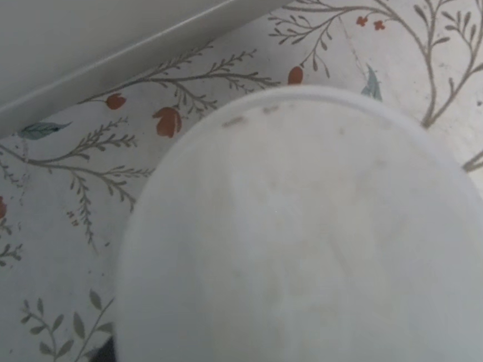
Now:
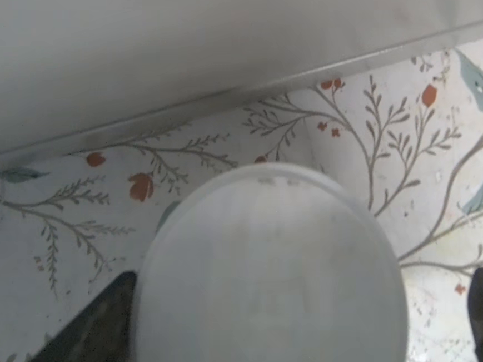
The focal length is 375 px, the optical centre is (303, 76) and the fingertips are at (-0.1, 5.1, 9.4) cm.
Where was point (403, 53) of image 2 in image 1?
out of view
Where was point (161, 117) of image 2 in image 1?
[174, 42]
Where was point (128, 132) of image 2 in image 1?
[144, 65]
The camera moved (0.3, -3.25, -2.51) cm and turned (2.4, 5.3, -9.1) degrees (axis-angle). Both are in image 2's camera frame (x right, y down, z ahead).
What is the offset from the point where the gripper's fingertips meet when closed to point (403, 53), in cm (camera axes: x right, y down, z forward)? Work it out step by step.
In image 1: out of view, so can't triangulate
Depth ≈ 17.2 cm
Right of the camera = (x - centre x) · depth / focal length = (403 - 303) · 17.2 / 375 = 4.6 cm
Down from the camera = (y - centre y) · depth / focal length = (53 - 76) · 17.2 / 375 = -1.1 cm
Offset = (right, down, depth) - fingertips = (4.6, -1.1, 17.2) - (-0.1, 5.1, 9.4) = (4.7, -6.2, 7.8) cm
Would the fingertips close on that exact spot? no
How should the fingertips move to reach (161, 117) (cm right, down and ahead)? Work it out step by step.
In image 1: (174, 42)
Lens distortion: small
Without the rotation = (174, 42) rotated by (-2.4, -5.3, 9.1) degrees = (141, 33)
Shift in y = 33 - 117 = -84 px
Pixels from centre = 33 - 76 = -43 px
Depth = (focal length · move down - pixels from centre · move ahead) / shift = (375 · (-3.25) - (-43) · (-2.51)) / (-84) = (-1218.75 - 107.93) / (-84) = -1326.68 / (-84) = 15.8 cm
Right of the camera = (x - centre x) · depth / focal length = (161 - 303) · 15.8 / 375 = -6.0 cm
Down from the camera = (y - centre y) · depth / focal length = (117 - 76) · 15.8 / 375 = 1.7 cm
Offset = (right, down, depth) - fingertips = (-6.0, 1.7, 15.8) - (-0.1, 5.1, 9.4) = (-5.9, -3.4, 6.4) cm
Would the fingertips close on that exact spot? no
